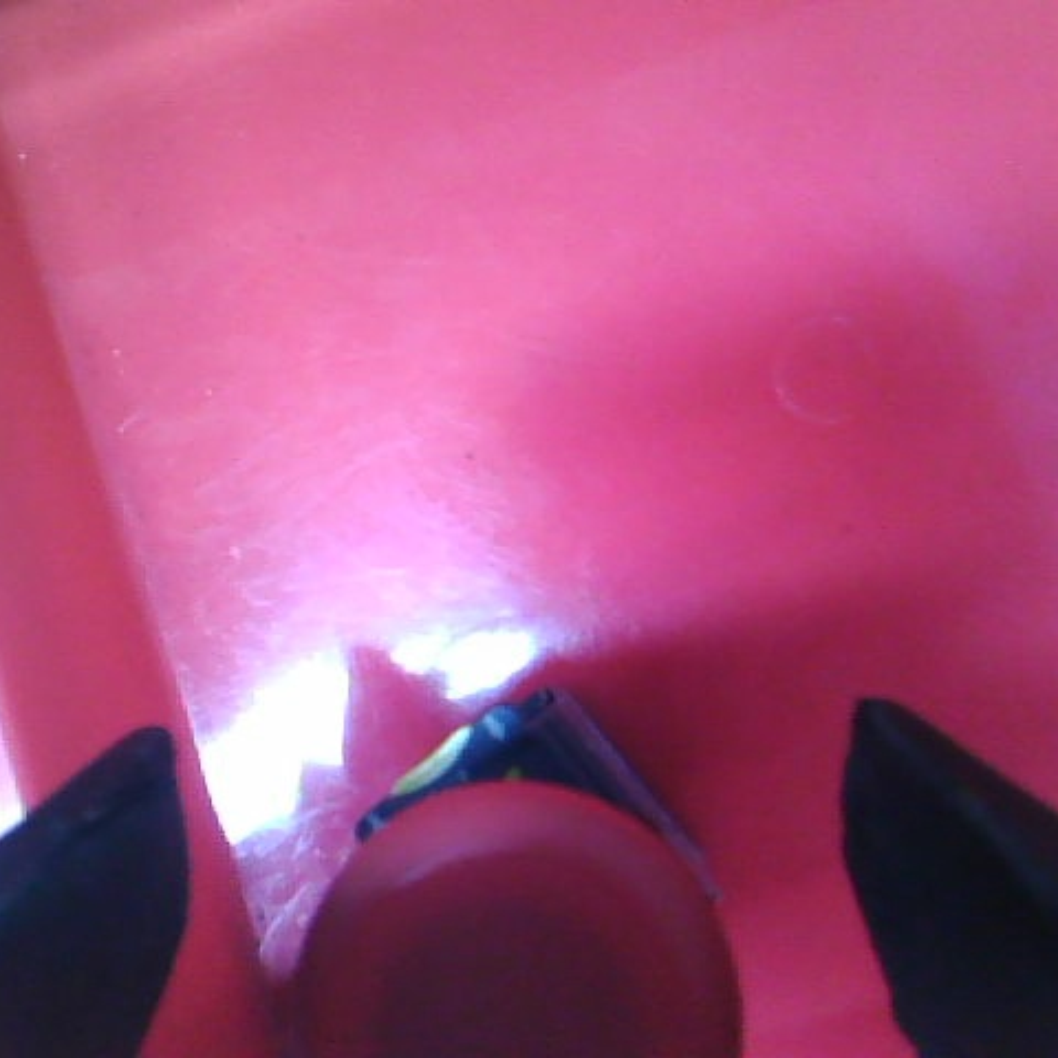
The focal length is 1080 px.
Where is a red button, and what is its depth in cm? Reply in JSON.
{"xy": [512, 937], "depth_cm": 8.5}
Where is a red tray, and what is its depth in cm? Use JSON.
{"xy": [578, 333], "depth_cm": 17.0}
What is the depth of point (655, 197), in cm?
17.1
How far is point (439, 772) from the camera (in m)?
0.129
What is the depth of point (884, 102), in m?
0.169
